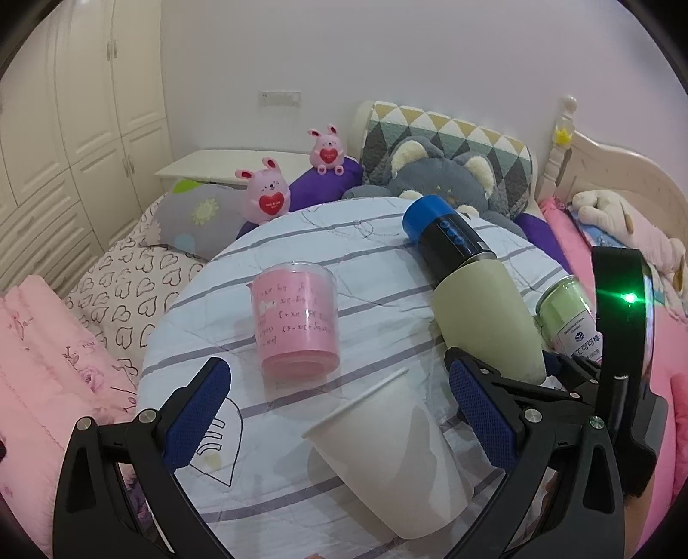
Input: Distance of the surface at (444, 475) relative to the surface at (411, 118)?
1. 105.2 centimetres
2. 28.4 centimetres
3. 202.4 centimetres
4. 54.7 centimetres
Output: 1
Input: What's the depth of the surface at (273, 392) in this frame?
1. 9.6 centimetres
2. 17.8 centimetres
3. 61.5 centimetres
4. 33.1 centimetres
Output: 2
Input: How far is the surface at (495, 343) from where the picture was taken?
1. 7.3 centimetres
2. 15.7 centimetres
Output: 2
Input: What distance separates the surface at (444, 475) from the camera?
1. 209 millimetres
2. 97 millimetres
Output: 2
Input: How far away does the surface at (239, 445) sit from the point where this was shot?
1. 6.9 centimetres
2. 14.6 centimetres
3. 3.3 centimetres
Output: 2
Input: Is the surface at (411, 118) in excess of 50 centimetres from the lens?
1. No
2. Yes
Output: 2
